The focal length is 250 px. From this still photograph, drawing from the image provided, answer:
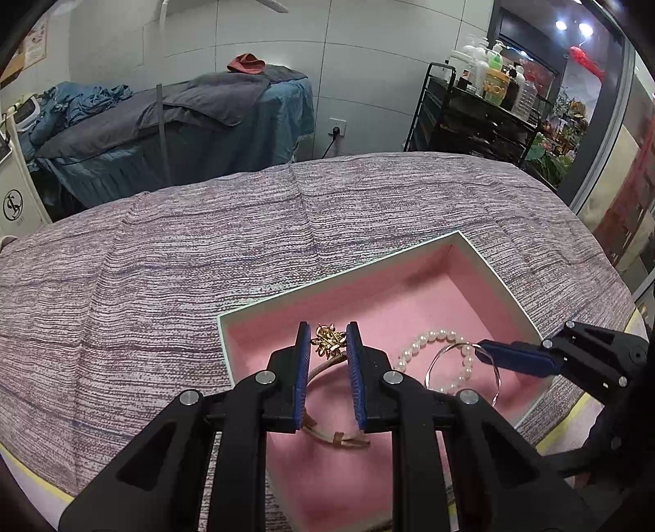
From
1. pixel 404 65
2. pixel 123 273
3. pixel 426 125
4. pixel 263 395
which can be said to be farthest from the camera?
pixel 404 65

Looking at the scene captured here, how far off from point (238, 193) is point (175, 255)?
0.377 feet

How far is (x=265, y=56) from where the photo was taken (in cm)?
89.7

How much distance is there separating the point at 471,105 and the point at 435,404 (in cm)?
82.3

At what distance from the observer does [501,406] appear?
5.52 inches

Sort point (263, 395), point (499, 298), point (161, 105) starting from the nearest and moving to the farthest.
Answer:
point (263, 395) → point (499, 298) → point (161, 105)

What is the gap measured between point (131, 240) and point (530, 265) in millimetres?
466

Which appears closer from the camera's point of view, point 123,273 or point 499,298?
point 499,298

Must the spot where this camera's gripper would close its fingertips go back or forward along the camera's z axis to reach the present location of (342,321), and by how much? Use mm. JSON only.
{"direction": "forward", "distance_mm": 59}

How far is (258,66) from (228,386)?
32.04 inches

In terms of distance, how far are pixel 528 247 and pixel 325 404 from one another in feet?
0.972

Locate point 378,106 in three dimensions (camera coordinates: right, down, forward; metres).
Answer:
(0.251, -0.770, 1.039)

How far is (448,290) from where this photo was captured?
0.686 ft

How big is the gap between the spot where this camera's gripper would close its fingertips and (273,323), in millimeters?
52

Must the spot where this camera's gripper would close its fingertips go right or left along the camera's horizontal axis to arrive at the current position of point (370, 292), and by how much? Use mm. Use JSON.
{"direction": "right", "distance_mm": 34}

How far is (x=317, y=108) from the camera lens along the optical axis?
1099 mm

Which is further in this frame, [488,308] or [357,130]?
[357,130]

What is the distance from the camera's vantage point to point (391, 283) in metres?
0.198

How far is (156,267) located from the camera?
0.670 ft

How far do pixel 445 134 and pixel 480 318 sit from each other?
698 millimetres

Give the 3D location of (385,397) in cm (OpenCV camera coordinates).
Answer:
(1.9, 4.3, 7.2)

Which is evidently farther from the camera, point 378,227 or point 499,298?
point 378,227

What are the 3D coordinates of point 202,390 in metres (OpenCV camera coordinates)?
(-0.088, 0.090, 0.147)

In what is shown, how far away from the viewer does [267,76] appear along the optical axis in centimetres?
60.9

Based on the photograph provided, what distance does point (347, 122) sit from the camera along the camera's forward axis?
3.720ft

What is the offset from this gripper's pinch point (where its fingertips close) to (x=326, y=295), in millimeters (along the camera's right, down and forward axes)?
(0, -13, 40)

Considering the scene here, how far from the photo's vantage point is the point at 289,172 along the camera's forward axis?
0.322 meters
